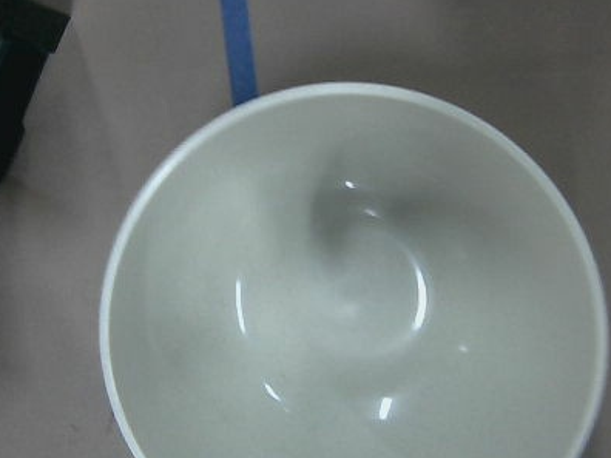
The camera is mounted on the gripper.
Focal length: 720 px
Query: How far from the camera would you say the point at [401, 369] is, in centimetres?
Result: ~27.8 cm
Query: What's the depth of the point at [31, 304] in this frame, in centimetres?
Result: ~29.0 cm
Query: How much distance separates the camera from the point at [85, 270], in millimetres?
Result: ~287 mm
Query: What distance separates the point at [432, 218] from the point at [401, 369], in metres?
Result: ~0.061 m
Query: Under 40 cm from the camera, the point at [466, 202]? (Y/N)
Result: Y
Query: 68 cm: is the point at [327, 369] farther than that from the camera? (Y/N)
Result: N
